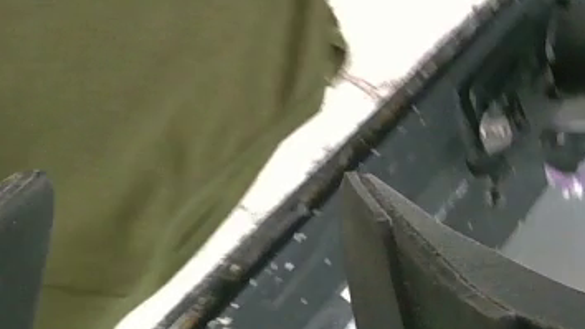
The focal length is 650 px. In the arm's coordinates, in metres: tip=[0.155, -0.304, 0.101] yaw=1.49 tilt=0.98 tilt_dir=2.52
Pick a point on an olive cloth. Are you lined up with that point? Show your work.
Olive cloth: pixel (149, 37)
Going straight down, the gripper lands at: (45, 147)
Offset right in the image ≈ 0.041 m
Offset up in the image ≈ 0.037 m
Image right, in the arm's axes = (cos(yaw), sin(yaw)) = (cos(1.49), sin(1.49)) = (0.081, 0.997)
Image up, in the arm's axes = (-sin(yaw), cos(yaw)) = (-0.997, 0.081)
Move = offset right × image right + offset up × image up = 0.041 × (0.081, 0.997) + 0.037 × (-0.997, 0.081) = (-0.034, 0.044) m
Target = tip + move = (0.155, -0.304) + (-0.034, 0.044) = (0.121, -0.260) m
Distance to move = √((-0.034)² + 0.044²) = 0.056 m
Lined up (within 0.02 m)? 0.056 ≥ 0.02, so no
